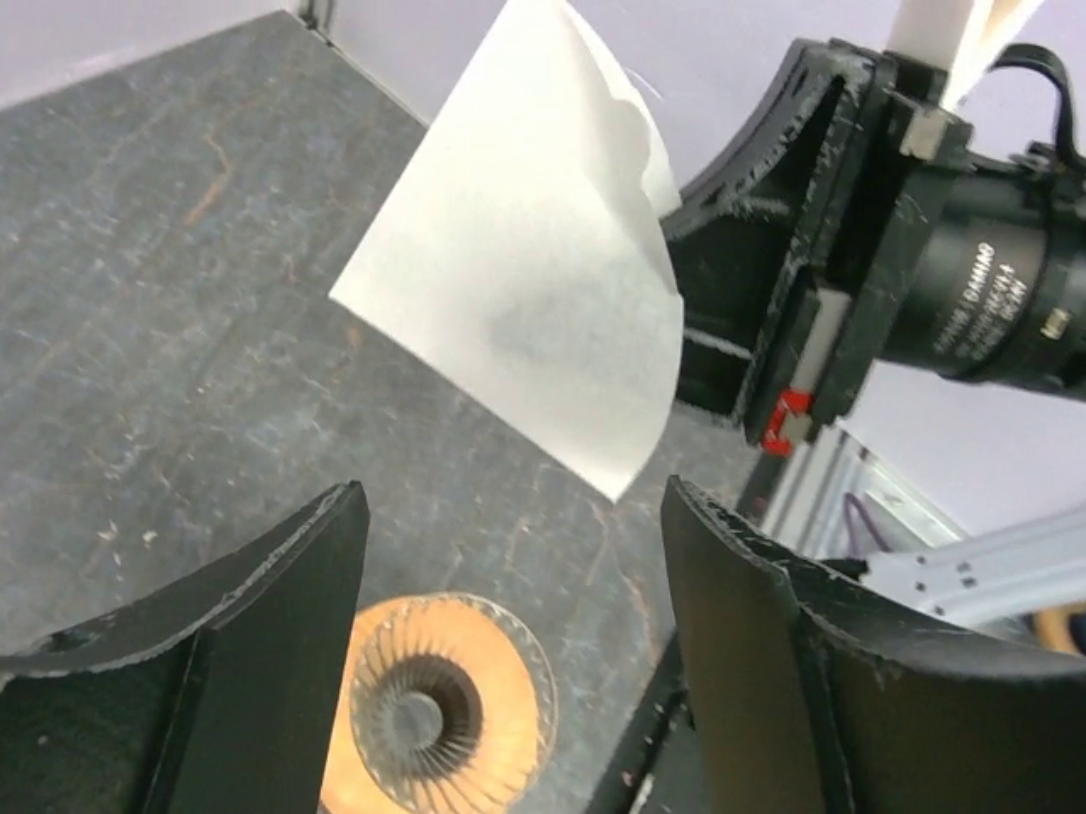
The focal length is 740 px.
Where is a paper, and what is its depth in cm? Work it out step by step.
Position in the image: (508, 270)
Opposite edges: (475, 397), (647, 115)
Size in pixels = √((647 − 475)² + (397 − 115)²) = 330 px
True size ≈ 9.9 cm
Distance from the camera = focal length × true size / size in pixels = 740 × 9.9 / 330 = 22.2 cm
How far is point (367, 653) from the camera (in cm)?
36.3
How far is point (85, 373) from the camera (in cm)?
52.0
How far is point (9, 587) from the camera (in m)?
0.44
